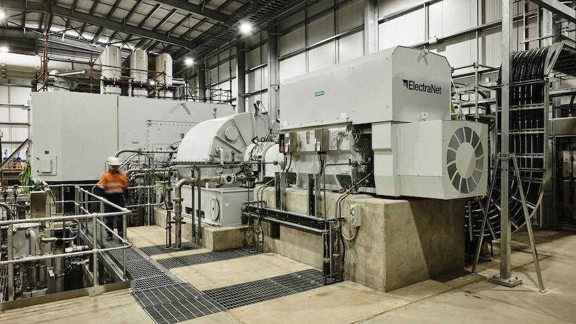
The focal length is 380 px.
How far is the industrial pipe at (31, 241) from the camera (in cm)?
506.6
